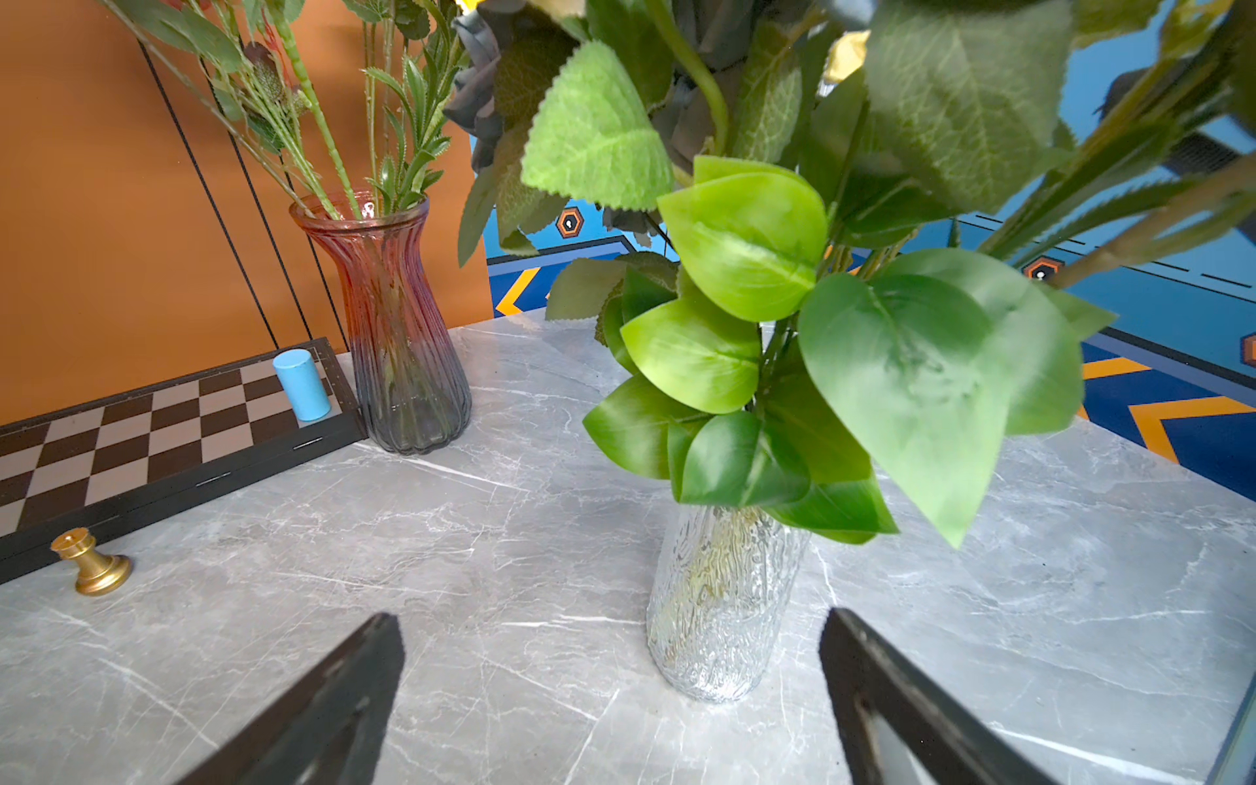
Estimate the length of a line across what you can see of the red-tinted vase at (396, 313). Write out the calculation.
Physical span ~ 20.5 cm
Edges: (364, 220), (443, 445)
Span in pixels = sqrt((443 - 364)**2 + (445 - 220)**2) = 238 px
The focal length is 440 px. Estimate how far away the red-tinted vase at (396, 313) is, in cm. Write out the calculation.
Depth = focal length * physical span / span in pixels = 440 * 20.5 / 238 = 37.9 cm
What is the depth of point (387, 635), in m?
0.087
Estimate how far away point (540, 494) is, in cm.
40.2
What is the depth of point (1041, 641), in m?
0.312
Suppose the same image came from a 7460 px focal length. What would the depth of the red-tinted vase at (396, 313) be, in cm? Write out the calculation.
Depth = focal length * physical span / span in pixels = 7460 * 20.5 / 238 = 642.6 cm
